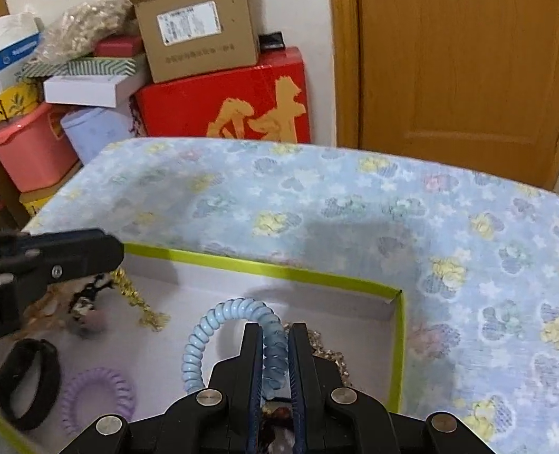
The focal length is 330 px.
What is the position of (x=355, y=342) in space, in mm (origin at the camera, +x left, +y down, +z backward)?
(-42, 63, -166)

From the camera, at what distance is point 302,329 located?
11.1 cm

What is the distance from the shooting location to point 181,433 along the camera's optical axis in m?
0.060

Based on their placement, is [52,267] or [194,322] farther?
[194,322]

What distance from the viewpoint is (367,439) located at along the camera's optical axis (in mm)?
59

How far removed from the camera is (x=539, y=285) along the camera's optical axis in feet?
0.573

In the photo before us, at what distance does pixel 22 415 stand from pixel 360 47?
36.18 inches

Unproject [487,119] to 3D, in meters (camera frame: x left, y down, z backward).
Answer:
(-0.642, -0.346, -0.816)

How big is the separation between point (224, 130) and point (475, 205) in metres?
0.628

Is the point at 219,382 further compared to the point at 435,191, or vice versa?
the point at 435,191

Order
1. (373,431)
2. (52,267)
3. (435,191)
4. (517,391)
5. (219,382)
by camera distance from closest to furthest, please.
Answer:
(373,431)
(219,382)
(52,267)
(517,391)
(435,191)

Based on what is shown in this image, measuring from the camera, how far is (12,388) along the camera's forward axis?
0.491ft

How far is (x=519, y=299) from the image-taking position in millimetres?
171

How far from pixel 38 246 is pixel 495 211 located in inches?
12.20

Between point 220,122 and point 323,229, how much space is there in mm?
579

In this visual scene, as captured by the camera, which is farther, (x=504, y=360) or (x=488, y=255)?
(x=488, y=255)

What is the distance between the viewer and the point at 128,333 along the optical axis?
0.608 ft

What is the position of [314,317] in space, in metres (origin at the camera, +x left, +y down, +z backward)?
(-0.020, 0.051, -0.179)

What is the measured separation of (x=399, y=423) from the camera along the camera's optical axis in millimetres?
68

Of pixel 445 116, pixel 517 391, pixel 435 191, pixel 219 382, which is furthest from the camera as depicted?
pixel 445 116

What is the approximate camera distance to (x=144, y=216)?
0.899 feet

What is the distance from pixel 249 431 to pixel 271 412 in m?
0.070

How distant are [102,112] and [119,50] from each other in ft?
0.473
